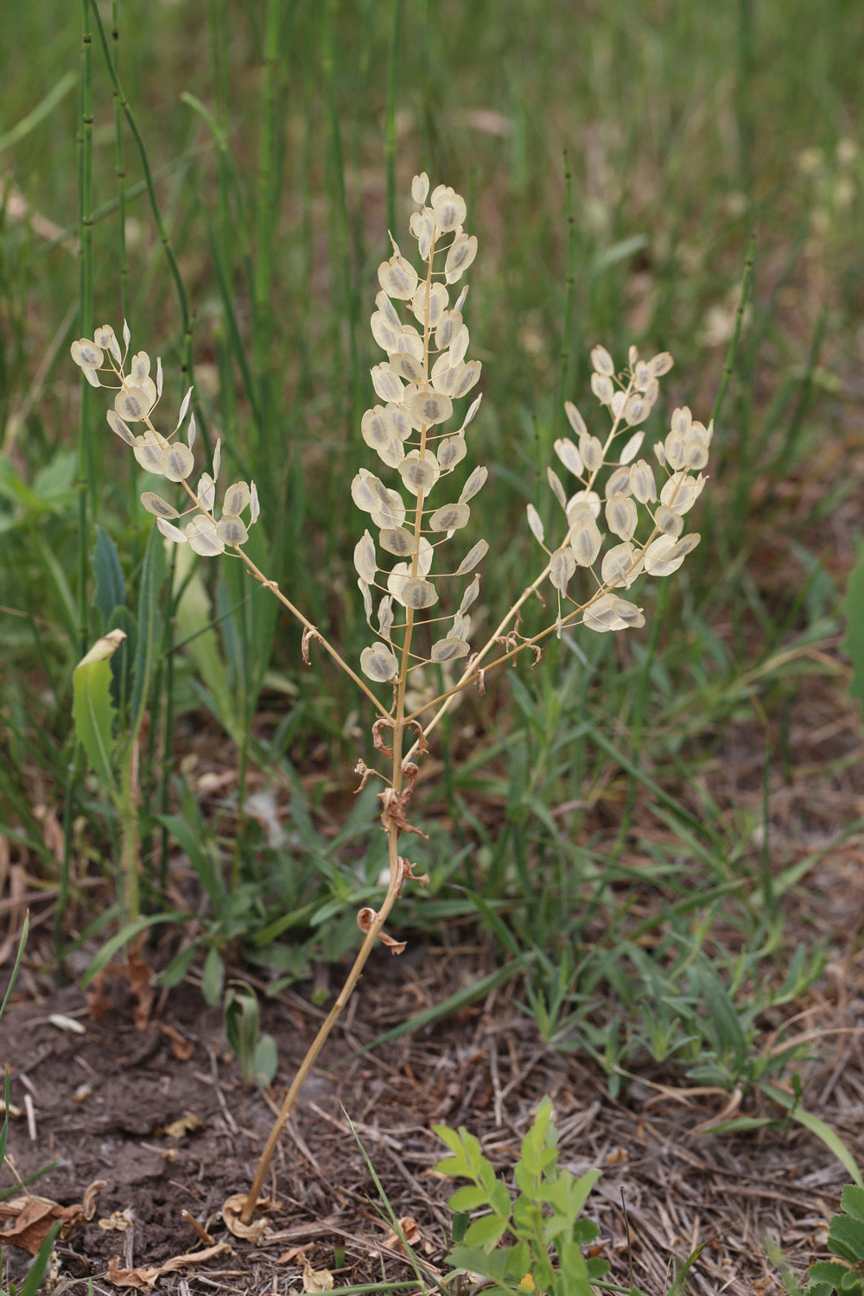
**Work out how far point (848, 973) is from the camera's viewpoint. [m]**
0.678 m

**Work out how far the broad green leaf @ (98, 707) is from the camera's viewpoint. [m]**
0.584 m

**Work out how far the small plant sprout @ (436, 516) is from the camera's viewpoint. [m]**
0.499 m

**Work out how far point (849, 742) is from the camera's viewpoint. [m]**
0.797 m

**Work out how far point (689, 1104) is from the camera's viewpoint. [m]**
0.619 m

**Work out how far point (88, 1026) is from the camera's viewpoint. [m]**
0.630 m

